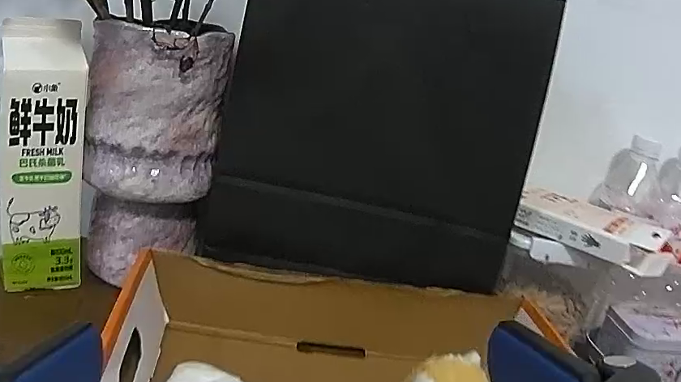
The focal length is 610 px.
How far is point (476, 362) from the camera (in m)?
0.362
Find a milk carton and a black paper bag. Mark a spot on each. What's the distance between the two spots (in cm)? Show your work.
Milk carton: at (40, 63), depth ≈ 44.9 cm
Black paper bag: at (387, 92), depth ≈ 47.2 cm
Difference across the image ≈ 27.8 cm
Depth difference = 47.2 − 44.9 = 2.3 cm
Distance = √(difference across the image² + depth difference²) = √(27.8² + 2.3²) = 27.9 cm
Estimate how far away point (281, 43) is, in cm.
47.2
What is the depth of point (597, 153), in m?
0.574
